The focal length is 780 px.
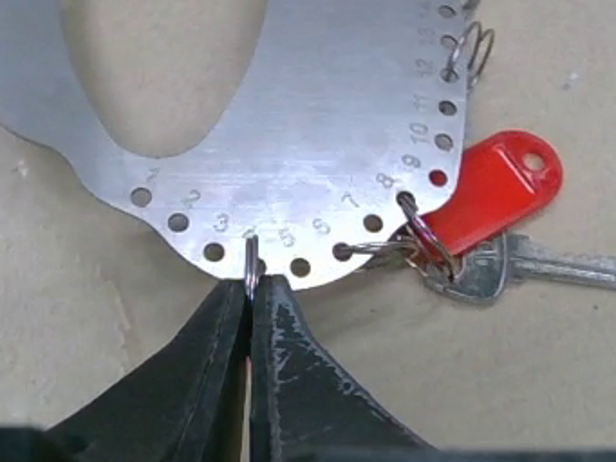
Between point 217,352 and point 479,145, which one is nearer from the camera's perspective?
point 217,352

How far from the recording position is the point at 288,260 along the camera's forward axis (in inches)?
6.88

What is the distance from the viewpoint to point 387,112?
18.8cm

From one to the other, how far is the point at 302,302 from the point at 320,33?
6.8 centimetres

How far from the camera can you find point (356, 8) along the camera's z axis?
0.197m

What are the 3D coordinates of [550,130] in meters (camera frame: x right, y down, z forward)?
(0.064, -0.026, 0.203)

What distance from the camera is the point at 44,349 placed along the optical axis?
17.2 cm

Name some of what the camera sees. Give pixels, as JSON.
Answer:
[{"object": "flat metal keyring", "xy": [340, 27]}]

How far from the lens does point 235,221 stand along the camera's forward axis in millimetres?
177

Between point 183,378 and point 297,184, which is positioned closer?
point 183,378

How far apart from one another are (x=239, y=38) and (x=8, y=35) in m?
0.057

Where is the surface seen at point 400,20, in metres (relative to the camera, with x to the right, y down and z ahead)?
(0.024, -0.054, 0.196)

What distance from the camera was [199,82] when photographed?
19.4 centimetres

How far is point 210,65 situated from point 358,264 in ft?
0.211

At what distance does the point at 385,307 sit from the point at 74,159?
0.080 m

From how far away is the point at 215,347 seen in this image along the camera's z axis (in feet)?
0.343

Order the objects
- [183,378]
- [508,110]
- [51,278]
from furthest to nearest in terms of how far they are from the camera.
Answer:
1. [508,110]
2. [51,278]
3. [183,378]

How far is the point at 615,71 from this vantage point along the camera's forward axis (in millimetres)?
211
